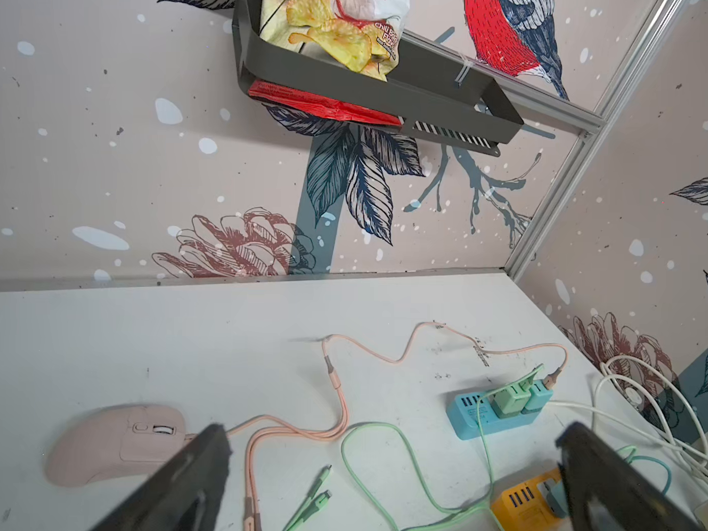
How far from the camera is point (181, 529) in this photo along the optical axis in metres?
0.087

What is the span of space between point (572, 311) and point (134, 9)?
99.1cm

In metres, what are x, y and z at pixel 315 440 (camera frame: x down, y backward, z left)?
(0.201, -0.445, 0.045)

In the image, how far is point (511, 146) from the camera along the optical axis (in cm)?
72.3

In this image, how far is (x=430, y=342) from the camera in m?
0.632

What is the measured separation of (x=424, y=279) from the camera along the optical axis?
79.2 centimetres

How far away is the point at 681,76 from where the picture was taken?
23.59 inches

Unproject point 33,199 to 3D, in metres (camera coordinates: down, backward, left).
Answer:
(-0.081, -0.484, 0.404)

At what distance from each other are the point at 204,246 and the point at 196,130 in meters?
0.184

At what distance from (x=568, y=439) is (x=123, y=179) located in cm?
58.2

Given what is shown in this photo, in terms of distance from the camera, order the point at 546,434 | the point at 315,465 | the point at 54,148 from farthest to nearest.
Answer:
the point at 546,434
the point at 54,148
the point at 315,465

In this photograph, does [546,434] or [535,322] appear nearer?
[546,434]

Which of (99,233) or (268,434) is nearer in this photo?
(268,434)

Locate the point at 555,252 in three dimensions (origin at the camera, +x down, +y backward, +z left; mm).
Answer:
(-31, -869, -542)

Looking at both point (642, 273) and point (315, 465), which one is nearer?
point (315, 465)

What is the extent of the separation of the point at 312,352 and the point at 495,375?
33.3 centimetres

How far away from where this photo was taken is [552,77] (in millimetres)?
649

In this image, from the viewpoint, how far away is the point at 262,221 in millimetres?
623

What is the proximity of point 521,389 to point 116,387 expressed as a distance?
520 mm

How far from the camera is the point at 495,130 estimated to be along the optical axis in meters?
0.476

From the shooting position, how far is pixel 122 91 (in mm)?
448

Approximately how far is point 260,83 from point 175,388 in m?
0.347

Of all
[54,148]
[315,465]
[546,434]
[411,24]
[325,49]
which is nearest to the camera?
[325,49]
